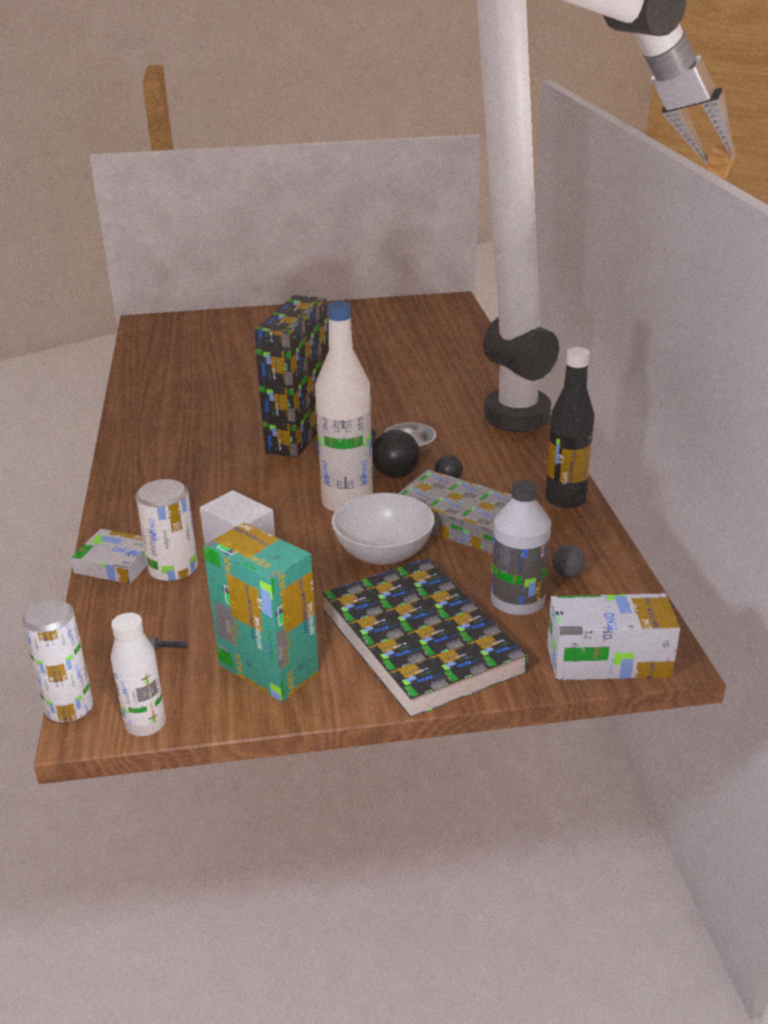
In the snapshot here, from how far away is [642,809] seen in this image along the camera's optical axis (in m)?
1.866

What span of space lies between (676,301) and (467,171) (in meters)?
0.769

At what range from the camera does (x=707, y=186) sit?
1.408 m

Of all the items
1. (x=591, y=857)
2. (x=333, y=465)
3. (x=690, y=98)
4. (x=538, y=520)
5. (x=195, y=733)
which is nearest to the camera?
(x=195, y=733)

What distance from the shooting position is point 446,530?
1427 millimetres

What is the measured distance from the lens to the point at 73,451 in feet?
10.112

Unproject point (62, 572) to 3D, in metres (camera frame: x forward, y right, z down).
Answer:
(2.542, -0.791, 0.149)

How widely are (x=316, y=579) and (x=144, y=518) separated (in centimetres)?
23.5

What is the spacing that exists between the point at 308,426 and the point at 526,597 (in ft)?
1.812

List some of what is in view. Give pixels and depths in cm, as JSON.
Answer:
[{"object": "box", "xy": [612, 636], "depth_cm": 114.7}, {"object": "bowl", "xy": [383, 527], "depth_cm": 144.2}]

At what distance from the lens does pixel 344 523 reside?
1416 mm

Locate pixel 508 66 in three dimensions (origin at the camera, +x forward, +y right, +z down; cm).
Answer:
(140.0, 16.9, -60.4)

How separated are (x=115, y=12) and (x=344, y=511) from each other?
271.1cm

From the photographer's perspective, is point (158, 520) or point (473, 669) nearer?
point (473, 669)

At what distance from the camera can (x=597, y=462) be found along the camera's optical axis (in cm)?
197.4

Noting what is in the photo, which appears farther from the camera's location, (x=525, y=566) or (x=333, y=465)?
(x=333, y=465)

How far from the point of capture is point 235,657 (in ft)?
3.877

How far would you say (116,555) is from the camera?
4.488 ft
